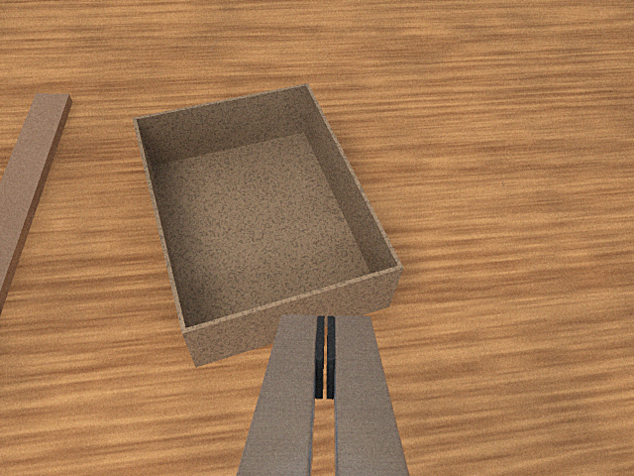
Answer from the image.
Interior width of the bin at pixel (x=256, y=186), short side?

approximately 11.6 cm

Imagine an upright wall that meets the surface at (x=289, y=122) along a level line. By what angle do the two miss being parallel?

approximately 0 degrees

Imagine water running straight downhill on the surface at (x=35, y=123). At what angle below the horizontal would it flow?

approximately 0 degrees

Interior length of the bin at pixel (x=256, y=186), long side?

approximately 15.4 cm

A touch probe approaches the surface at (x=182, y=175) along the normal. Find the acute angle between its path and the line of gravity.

approximately 0 degrees

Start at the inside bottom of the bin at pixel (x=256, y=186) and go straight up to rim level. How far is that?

approximately 4.5 cm

